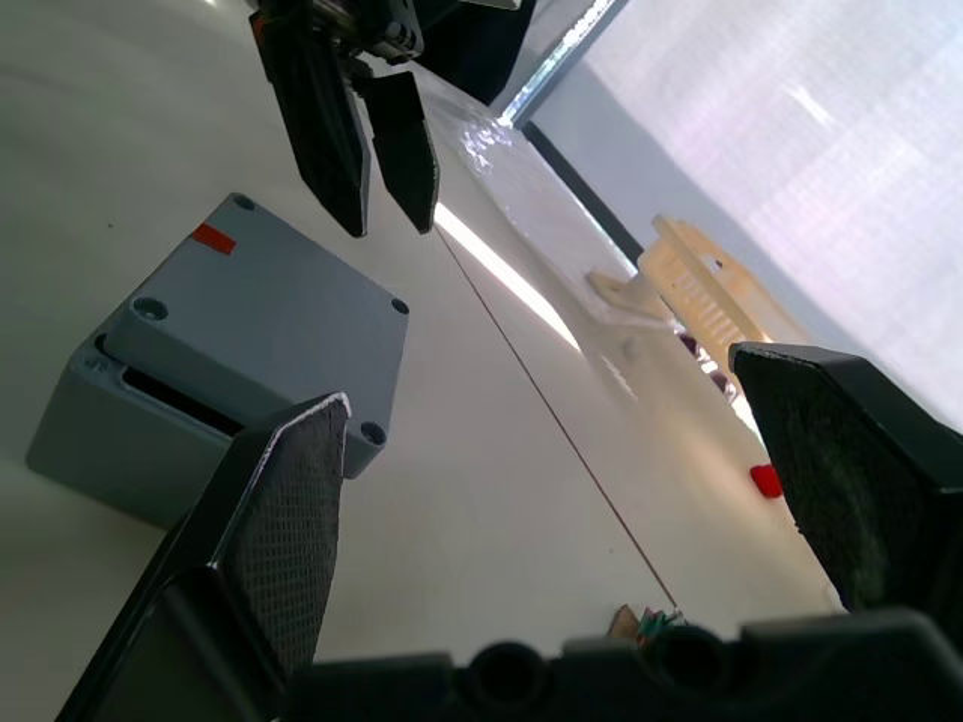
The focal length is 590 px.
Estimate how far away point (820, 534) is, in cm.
7.7
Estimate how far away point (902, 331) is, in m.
0.819
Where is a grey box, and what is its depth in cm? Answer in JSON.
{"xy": [252, 324], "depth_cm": 14.1}
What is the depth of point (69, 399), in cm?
12.1
